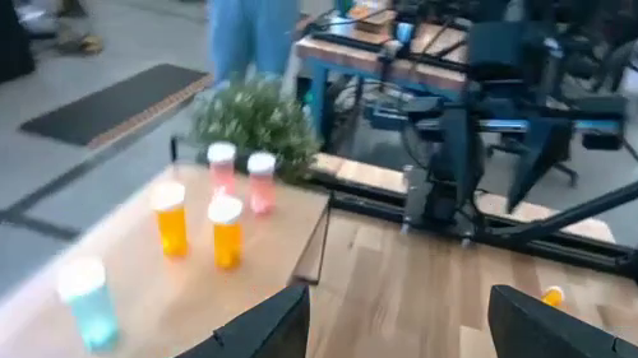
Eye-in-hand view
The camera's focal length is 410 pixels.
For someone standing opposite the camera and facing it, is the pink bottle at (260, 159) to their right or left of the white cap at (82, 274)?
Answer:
left
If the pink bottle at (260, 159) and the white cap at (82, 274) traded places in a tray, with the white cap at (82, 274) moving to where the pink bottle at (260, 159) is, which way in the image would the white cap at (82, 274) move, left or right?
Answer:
right
